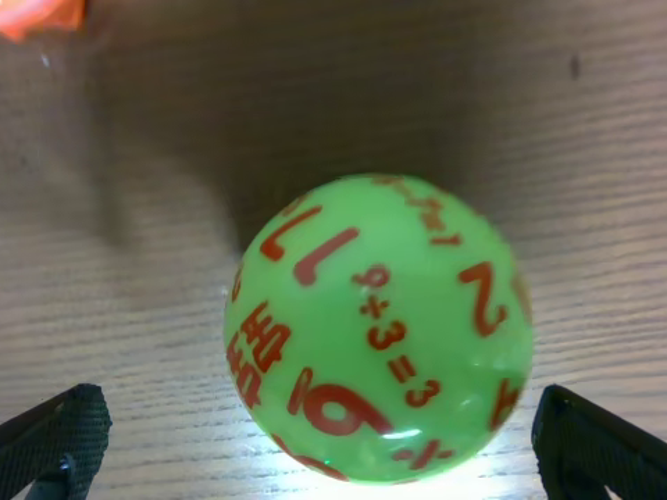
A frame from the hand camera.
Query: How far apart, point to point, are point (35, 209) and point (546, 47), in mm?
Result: Around 150mm
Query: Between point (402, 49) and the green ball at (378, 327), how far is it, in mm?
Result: Around 83mm
